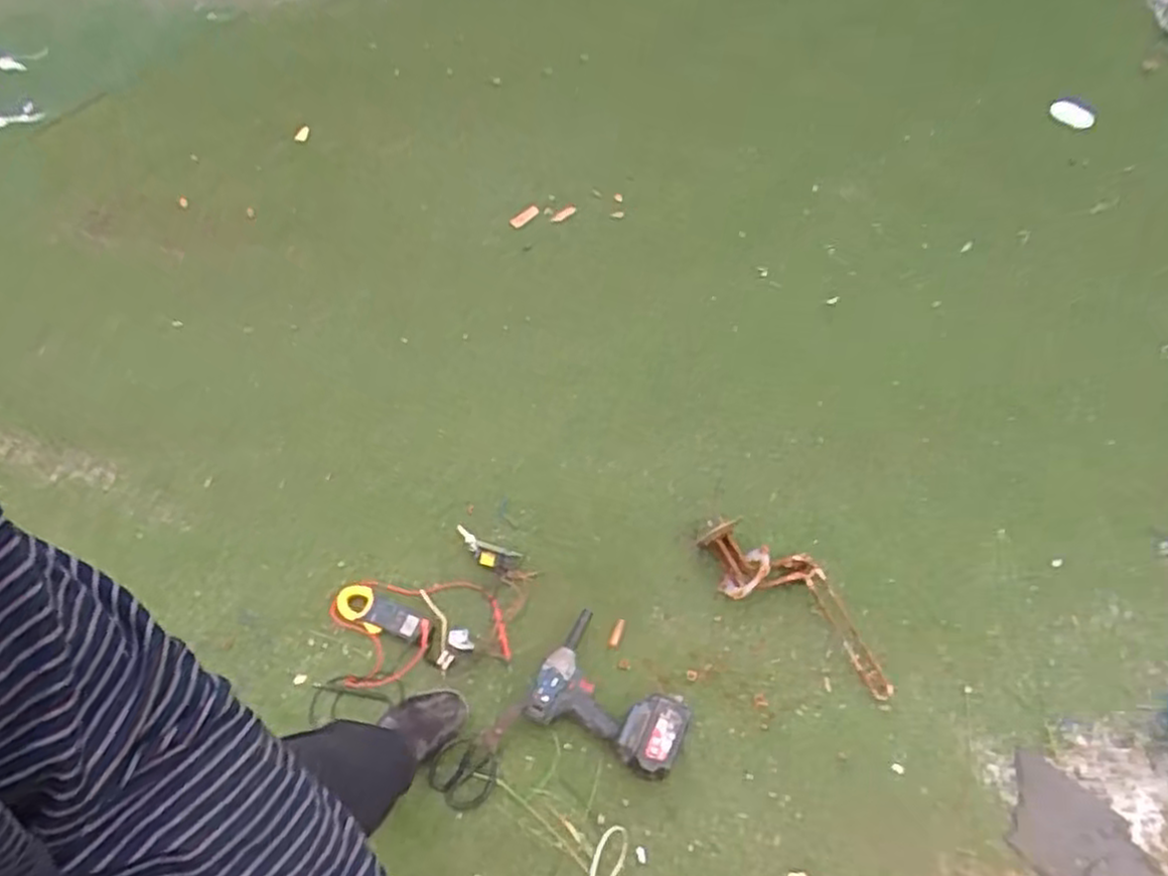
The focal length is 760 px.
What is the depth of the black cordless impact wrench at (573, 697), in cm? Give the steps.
Opposite edges: (544, 659), (687, 728)
Actual span parallel to the image plane ≈ 27.1 cm
Span in pixels = sqrt((687 - 544)^2 + (728 - 659)^2) = 159 px
Distance = focal length * actual span / span in pixels = 760 * 27.1 / 159 = 129.5 cm
